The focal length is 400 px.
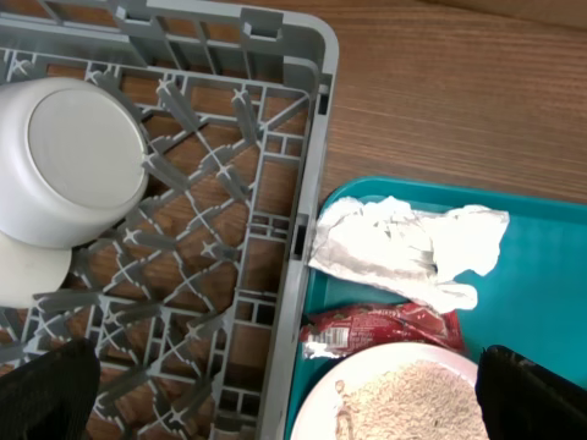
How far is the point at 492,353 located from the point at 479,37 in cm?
37.3

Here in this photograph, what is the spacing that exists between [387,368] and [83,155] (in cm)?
27.0

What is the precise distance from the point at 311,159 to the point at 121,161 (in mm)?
132

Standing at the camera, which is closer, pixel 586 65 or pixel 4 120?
pixel 4 120

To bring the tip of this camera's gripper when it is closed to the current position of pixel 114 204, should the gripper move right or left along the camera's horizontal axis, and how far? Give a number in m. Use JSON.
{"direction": "left", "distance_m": 0.119}

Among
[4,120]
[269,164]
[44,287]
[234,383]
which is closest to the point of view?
[4,120]

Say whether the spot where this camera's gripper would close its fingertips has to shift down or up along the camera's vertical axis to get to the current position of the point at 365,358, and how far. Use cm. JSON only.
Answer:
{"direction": "down", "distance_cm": 7.5}

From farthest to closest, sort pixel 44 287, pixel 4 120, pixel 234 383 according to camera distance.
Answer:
1. pixel 234 383
2. pixel 44 287
3. pixel 4 120

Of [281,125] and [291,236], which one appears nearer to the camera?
[291,236]

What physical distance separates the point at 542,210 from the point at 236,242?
0.264 metres

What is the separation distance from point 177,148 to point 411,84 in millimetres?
223

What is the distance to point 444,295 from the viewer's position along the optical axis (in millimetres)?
306

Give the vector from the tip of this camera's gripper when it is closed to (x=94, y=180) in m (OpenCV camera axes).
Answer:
(-0.127, -0.060, 0.160)

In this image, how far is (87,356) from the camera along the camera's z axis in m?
0.091

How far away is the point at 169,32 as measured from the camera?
0.304 m

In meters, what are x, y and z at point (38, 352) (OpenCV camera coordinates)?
(-0.212, 0.110, 0.324)

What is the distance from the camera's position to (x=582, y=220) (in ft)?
1.122

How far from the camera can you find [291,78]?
330mm

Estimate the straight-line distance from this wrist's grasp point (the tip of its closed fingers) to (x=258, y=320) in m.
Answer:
0.235

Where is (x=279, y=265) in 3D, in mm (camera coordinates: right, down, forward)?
(-12, 38, 333)

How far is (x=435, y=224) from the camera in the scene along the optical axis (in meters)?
0.320

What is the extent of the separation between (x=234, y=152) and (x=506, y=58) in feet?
0.885

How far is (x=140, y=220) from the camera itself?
33.9 centimetres

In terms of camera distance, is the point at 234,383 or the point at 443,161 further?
the point at 443,161

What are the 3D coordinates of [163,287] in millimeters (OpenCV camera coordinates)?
(-111, 58, 336)

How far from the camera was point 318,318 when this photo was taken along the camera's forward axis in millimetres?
309

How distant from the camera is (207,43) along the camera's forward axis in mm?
308
